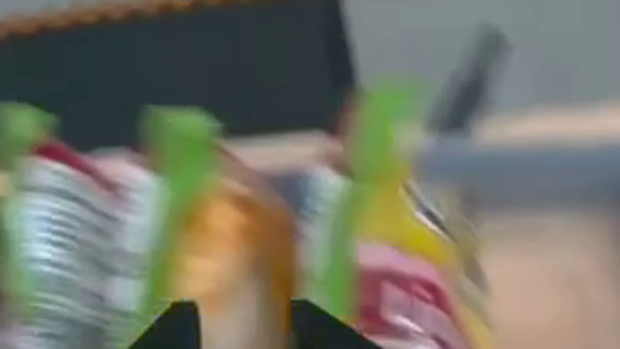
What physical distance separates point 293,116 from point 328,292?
1096 mm

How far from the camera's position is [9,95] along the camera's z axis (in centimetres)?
128.4

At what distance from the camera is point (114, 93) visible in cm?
128.6

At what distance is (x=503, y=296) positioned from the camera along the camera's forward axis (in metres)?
0.282

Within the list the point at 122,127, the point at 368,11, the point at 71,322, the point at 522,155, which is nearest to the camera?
the point at 71,322

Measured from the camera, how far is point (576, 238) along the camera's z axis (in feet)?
0.957

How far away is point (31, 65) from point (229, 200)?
4.200ft

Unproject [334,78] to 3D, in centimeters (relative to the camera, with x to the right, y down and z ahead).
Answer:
(3.8, -17.3, 129.1)

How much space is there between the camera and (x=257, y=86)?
1.286 metres

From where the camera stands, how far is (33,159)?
0.175 m

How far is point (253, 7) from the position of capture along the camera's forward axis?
137.4 cm

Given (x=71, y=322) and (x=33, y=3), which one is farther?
(x=33, y=3)

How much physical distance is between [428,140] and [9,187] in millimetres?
159

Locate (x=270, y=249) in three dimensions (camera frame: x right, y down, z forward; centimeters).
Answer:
(-1.0, 1.9, 17.5)

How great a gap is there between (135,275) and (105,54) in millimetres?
1242

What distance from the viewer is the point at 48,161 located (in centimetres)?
17.5

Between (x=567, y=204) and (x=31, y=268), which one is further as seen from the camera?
(x=567, y=204)

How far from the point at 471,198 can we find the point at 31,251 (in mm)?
181

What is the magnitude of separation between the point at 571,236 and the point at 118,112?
1085mm

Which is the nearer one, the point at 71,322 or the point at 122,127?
the point at 71,322

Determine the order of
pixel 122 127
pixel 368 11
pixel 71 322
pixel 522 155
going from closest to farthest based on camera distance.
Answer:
pixel 71 322, pixel 522 155, pixel 122 127, pixel 368 11

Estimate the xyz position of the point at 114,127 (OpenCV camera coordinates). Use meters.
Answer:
(-0.362, -0.088, 1.250)

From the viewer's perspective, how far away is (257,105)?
1269mm
